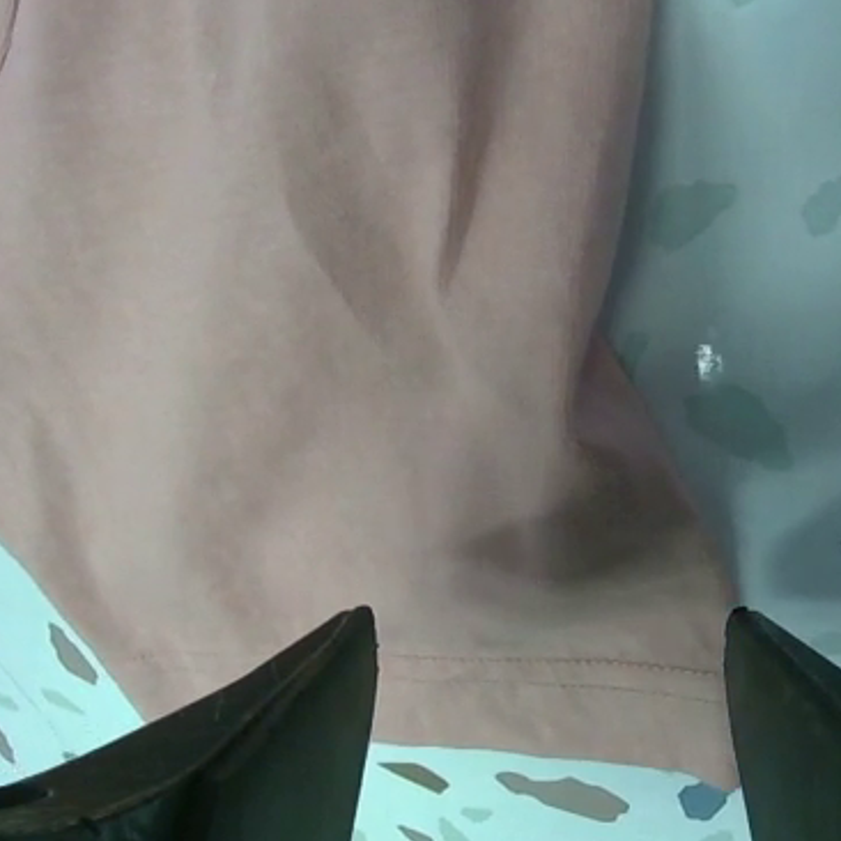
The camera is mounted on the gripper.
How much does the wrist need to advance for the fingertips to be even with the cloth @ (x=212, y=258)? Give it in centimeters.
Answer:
~5.7 cm
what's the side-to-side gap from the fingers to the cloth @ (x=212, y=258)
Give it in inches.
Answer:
left by 2.4 in
